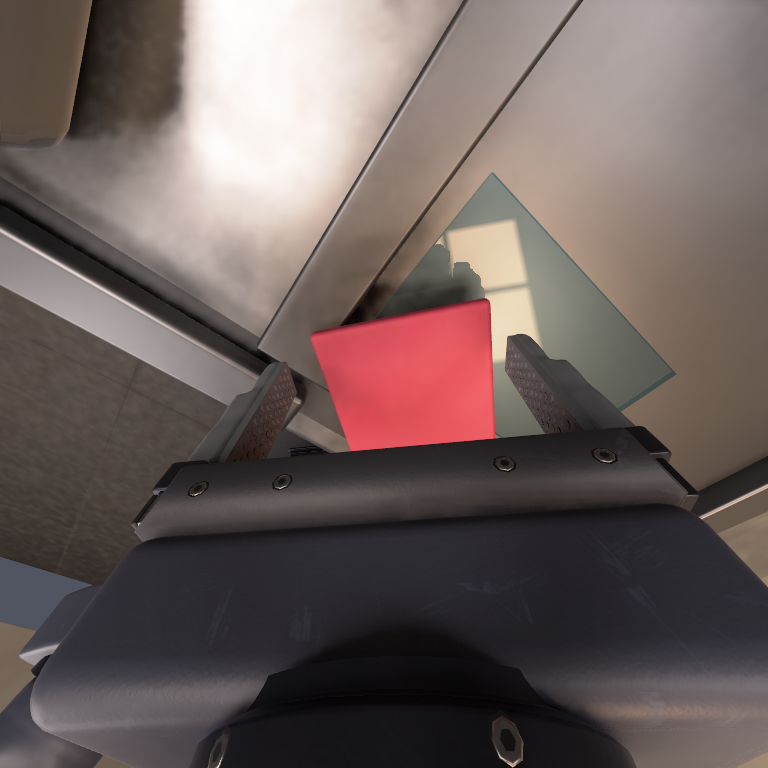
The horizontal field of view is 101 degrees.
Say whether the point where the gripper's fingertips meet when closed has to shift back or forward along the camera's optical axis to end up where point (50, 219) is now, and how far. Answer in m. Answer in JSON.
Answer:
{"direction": "forward", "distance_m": 0.021}

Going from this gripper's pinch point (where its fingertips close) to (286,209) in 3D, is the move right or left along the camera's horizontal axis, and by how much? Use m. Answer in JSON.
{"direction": "left", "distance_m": 0.062}

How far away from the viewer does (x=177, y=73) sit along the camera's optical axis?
151 millimetres

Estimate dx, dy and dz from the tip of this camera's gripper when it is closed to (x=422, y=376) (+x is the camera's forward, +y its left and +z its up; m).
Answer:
(0.023, -0.017, -0.005)

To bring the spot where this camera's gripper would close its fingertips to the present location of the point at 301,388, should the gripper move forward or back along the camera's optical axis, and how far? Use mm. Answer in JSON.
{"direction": "forward", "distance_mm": 65}

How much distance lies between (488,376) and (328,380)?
0.095 m

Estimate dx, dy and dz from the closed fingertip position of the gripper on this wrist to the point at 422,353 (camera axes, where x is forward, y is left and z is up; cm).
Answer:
(1.5, -1.6, 0.8)

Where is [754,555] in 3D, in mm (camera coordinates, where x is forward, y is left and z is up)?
(349, -411, -190)

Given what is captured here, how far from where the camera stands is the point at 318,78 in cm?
15.1

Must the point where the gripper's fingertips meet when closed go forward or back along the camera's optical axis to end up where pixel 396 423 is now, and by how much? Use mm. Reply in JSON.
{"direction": "forward", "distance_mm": 42}

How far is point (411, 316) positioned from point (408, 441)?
0.088 metres

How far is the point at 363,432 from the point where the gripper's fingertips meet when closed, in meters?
0.066

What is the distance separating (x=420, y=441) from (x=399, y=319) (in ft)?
0.287

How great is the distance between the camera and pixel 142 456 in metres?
1.468

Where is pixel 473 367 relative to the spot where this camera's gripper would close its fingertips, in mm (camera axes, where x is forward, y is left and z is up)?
(19, -46, 0)

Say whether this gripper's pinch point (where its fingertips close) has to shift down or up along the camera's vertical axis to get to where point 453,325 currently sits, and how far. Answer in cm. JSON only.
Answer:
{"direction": "up", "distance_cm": 2.2}

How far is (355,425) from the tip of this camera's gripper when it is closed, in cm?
6.2

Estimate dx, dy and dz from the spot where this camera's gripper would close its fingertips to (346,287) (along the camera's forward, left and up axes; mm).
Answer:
(4, 26, 42)

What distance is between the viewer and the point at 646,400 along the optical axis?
225 mm

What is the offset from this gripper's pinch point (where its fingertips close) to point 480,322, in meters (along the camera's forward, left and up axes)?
(0.005, -0.045, 0.023)
